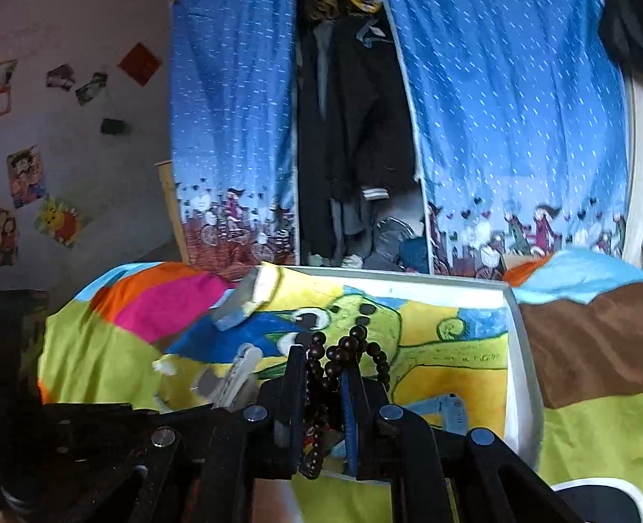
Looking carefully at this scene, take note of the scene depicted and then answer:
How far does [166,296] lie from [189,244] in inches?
30.39

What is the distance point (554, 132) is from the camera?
54.7 cm

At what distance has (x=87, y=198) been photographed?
5.318ft

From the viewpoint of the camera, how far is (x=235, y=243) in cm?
121.0

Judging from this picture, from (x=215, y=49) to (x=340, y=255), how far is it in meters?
0.941

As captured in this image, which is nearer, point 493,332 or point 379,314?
point 493,332

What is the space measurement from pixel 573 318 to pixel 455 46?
72.9 cm

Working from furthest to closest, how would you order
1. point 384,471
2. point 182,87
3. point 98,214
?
point 98,214 → point 182,87 → point 384,471

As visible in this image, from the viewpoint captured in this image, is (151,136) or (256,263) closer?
(256,263)

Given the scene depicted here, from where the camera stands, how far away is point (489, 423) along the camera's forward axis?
20.7 centimetres

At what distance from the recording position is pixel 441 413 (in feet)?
0.660

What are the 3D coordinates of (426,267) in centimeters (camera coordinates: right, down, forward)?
(39.4, 1.8, 107.4)

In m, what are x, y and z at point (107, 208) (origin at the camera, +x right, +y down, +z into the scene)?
(-1.582, -0.417, 1.780)

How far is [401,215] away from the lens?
131.9 cm

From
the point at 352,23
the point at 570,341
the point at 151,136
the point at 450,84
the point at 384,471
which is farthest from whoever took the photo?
the point at 151,136

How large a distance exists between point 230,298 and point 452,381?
0.289 metres

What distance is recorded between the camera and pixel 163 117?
6.747 feet

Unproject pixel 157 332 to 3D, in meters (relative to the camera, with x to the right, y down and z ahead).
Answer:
(-0.278, 0.118, 0.443)

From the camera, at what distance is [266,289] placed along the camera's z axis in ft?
1.347

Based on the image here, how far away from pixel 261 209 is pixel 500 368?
0.958m

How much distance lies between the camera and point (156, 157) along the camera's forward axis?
2.091m

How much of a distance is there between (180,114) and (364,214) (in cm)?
87.4

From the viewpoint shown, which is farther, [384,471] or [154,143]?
[154,143]
